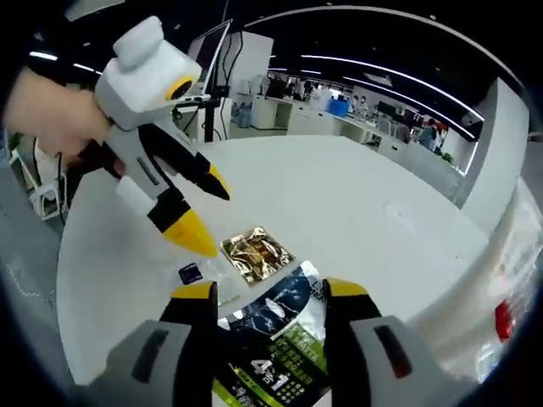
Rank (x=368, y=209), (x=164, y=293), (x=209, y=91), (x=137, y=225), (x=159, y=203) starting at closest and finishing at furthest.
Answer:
(x=159, y=203), (x=164, y=293), (x=137, y=225), (x=368, y=209), (x=209, y=91)

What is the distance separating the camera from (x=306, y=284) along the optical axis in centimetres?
17.0

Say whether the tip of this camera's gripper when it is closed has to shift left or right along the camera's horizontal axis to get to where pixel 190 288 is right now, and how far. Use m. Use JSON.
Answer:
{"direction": "left", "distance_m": 0.057}

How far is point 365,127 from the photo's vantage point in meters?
2.046

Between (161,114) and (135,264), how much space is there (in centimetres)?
16.0

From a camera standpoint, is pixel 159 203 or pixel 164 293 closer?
pixel 159 203

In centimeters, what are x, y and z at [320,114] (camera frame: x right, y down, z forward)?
(72.4, -127.1, 228.6)

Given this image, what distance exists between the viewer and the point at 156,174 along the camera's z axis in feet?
0.378

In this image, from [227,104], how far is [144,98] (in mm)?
2096

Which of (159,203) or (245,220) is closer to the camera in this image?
(159,203)

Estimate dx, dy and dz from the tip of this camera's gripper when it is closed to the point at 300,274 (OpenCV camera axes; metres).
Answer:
(0.022, 0.022, 0.053)

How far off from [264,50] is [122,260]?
5.005 metres

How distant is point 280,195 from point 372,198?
0.221m

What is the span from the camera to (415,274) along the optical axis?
191 mm

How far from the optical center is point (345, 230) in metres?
0.257

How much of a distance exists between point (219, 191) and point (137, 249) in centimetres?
12.7

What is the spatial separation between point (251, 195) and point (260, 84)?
3755 mm

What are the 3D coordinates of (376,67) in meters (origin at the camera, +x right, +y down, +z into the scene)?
(2.736, -3.494, 2.966)

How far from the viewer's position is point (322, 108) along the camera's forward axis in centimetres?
240.8

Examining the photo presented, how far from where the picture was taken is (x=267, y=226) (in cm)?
23.9

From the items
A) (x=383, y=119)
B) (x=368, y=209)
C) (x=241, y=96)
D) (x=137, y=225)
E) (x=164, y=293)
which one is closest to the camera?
(x=164, y=293)

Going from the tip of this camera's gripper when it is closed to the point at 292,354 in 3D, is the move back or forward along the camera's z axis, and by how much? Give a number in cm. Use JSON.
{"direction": "back", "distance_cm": 2.0}

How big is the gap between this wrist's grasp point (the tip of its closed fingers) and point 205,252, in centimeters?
6.7

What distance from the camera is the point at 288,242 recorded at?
8.74 inches

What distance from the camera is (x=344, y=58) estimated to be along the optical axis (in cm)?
332.7

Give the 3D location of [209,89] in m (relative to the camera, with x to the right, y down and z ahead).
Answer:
(-0.169, -0.315, 0.402)

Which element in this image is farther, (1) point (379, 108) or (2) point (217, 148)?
(1) point (379, 108)
